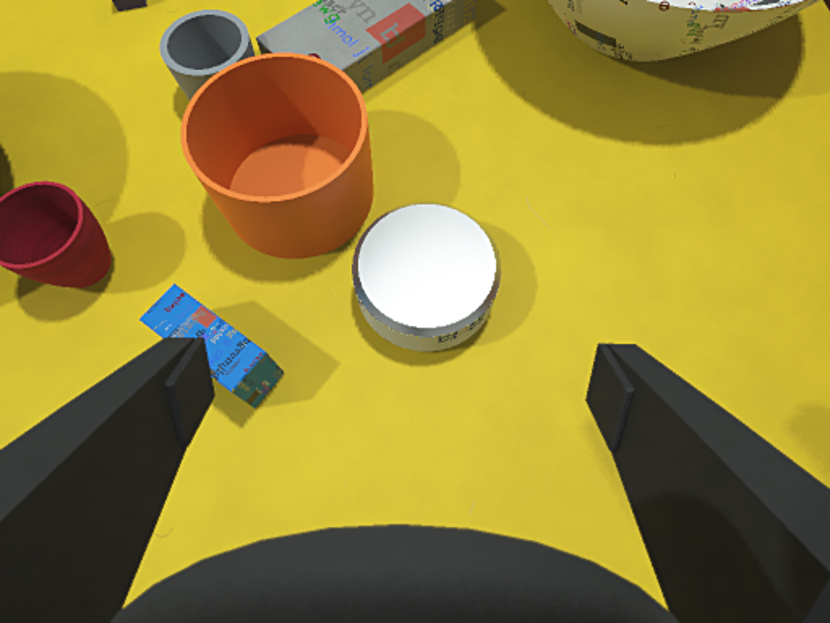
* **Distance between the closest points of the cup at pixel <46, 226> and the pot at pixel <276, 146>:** 6 cm
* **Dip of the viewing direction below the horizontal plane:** 68 deg
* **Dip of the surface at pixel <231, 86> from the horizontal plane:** 89 deg
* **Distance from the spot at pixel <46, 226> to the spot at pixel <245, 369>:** 17 cm
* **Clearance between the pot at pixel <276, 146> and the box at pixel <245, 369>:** 5 cm
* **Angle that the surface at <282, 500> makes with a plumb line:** 90 deg
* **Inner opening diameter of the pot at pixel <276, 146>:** 10 cm
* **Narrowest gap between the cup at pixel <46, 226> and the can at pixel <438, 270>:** 15 cm
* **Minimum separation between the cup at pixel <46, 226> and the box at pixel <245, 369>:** 6 cm
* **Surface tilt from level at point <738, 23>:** 65 deg
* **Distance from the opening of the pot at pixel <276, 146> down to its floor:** 7 cm
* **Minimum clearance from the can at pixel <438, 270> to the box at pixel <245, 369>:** 6 cm
